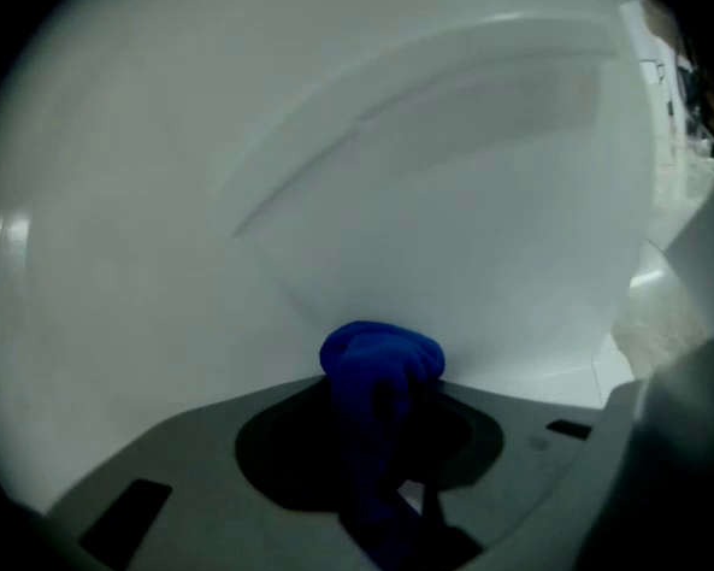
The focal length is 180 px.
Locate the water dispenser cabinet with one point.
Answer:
[396,196]

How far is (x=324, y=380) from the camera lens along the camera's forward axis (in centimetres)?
8.9

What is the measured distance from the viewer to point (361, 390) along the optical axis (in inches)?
3.08

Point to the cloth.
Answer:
(383, 355)

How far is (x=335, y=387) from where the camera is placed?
0.267 ft

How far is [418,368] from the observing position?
8.4 centimetres

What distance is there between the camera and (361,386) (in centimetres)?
7.8
